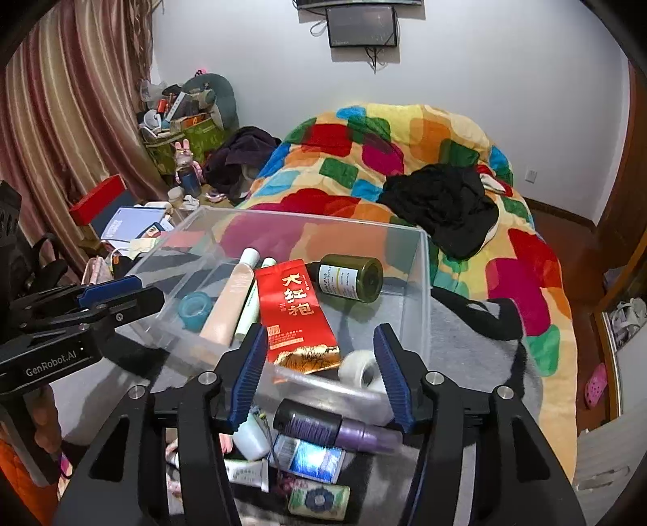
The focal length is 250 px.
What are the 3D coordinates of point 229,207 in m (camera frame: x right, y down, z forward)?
(-0.345, -0.238, 0.914)

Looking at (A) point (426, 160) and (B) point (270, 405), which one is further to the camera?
(A) point (426, 160)

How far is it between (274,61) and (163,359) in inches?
70.05

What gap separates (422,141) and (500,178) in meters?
0.313

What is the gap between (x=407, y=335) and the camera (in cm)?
18.7

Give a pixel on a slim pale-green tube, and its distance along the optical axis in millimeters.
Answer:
(248, 316), 221 millimeters

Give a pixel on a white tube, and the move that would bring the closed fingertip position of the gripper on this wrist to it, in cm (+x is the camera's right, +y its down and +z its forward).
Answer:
(247, 474), offset (-4.9, 10.3, -0.7)

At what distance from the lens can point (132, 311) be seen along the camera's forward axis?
12.1 centimetres

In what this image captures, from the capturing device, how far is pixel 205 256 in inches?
11.60

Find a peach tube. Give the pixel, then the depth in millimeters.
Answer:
[227, 308], 233 millimeters

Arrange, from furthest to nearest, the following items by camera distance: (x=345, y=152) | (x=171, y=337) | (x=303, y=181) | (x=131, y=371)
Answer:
1. (x=345, y=152)
2. (x=303, y=181)
3. (x=131, y=371)
4. (x=171, y=337)

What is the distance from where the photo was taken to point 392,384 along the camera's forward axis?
82 millimetres

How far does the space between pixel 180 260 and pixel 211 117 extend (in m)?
1.686

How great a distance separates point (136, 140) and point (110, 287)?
1.894m

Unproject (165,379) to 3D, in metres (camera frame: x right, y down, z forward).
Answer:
(-0.145, 0.105, 0.187)

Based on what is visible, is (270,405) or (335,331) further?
(335,331)

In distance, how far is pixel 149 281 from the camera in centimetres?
21.2

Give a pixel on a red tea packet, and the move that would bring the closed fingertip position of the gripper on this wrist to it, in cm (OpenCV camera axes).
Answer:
(295, 312), offset (-2.1, 0.2, 9.1)

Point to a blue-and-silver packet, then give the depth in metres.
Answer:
[311, 461], 0.132 metres

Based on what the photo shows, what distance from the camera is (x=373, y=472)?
12.9cm

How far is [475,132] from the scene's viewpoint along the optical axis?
2.048ft

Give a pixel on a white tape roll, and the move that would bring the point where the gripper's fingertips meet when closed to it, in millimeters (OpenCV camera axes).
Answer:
[358, 370], offset (28, 37, 38)

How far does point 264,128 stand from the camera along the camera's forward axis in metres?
1.612
